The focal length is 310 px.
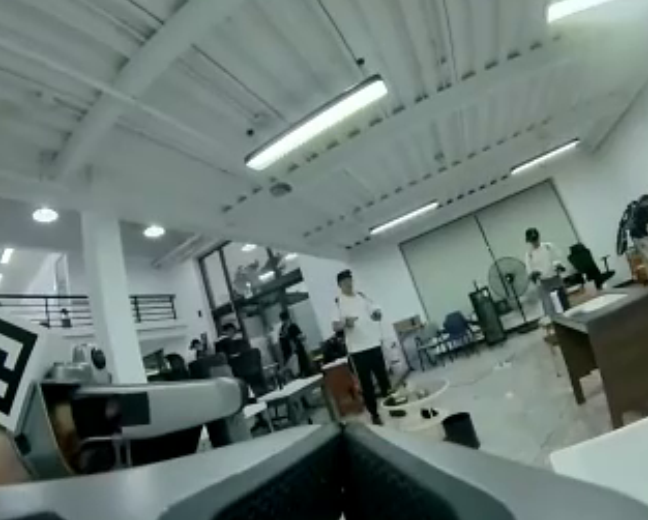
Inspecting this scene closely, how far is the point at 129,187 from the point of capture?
2.54 m

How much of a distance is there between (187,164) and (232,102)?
790 mm

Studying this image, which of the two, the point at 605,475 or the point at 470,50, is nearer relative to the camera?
the point at 605,475

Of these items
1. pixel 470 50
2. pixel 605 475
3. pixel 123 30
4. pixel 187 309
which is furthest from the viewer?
pixel 187 309

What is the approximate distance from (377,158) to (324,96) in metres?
1.36

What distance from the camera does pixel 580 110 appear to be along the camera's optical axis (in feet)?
11.32

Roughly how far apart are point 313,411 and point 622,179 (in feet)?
19.21

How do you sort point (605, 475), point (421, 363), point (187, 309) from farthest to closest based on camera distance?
1. point (187, 309)
2. point (421, 363)
3. point (605, 475)

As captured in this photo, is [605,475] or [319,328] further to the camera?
[319,328]

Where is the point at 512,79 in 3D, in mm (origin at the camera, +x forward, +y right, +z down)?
(2359, 1677, -1669)

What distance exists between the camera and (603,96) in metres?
3.24

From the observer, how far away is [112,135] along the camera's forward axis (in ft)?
6.53

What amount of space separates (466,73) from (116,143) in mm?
2985

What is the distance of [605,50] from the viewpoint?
2.31 meters

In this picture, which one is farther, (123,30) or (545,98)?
(545,98)

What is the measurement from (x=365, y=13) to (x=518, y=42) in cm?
154.8

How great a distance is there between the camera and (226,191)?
328.9cm

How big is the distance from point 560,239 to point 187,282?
6903mm

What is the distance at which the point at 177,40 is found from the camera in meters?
1.36

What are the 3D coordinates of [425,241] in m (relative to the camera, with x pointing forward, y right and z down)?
(5.133, 1.713, -0.327)

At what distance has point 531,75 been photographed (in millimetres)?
2319

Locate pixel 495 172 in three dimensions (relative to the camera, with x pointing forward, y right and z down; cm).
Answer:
(441.7, 266.3, -139.2)

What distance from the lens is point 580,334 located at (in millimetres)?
1768
